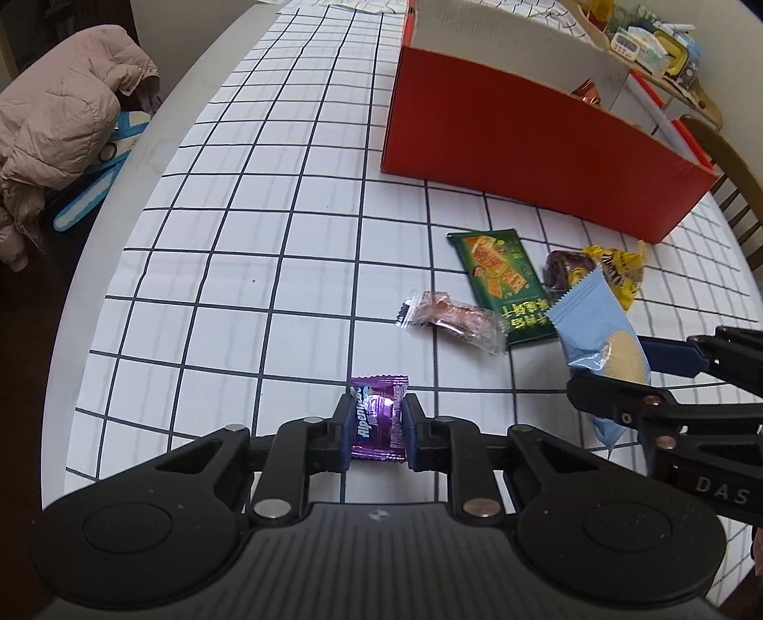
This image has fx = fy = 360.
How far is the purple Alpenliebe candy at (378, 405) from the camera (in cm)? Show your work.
Real size ~ 3.7 cm
Endpoints: (378, 376), (378, 459)
Apparent size = 459 - 376 = 83 px
Depth = focal length * real size / apparent size = 360 * 3.7 / 83 = 16.0 cm
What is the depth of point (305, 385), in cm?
18.1
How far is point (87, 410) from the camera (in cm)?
15.5
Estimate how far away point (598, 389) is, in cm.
13.3
